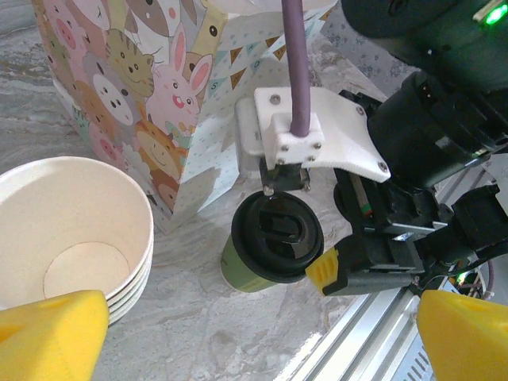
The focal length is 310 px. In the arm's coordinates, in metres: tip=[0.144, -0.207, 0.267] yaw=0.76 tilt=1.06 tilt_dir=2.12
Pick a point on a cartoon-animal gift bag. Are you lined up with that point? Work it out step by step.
Cartoon-animal gift bag: at (152, 75)
Spot straight below the gripper: (169, 365)
Gap right in the image ≈ -0.056 m
Gap up in the image ≈ 0.156 m
Image right, in the arm's axes = (cos(yaw), sin(yaw)) = (cos(0.76), sin(0.76)) = (0.725, 0.689)
Image up, in the arm's axes = (-sin(yaw), cos(yaw)) = (-0.689, 0.725)
Move = gap right · image right + gap up · image up = -0.056 · (0.725, 0.689) + 0.156 · (-0.689, 0.725) = (-0.148, 0.075) m
New position = tip + move = (0.144, -0.207) + (-0.148, 0.075) = (-0.004, -0.132) m
Distance to move = √((-0.148)² + 0.075²) = 0.166 m
Lined up (within 0.02 m)? 0.166 ≥ 0.02, so no
